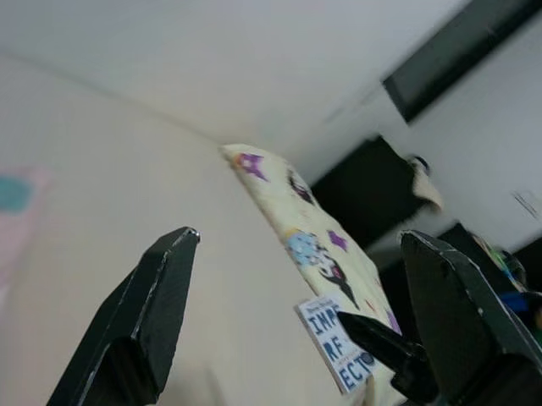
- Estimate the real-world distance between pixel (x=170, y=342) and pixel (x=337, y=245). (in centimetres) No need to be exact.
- The distance is about 119 centimetres.
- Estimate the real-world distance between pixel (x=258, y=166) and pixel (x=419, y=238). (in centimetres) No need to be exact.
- The distance is about 100 centimetres.
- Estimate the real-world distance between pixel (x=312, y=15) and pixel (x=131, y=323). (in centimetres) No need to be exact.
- The distance is about 95 centimetres.
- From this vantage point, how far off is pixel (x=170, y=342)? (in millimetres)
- 86 millimetres from the camera.
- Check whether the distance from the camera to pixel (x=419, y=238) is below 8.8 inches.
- yes
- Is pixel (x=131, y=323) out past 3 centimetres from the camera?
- yes
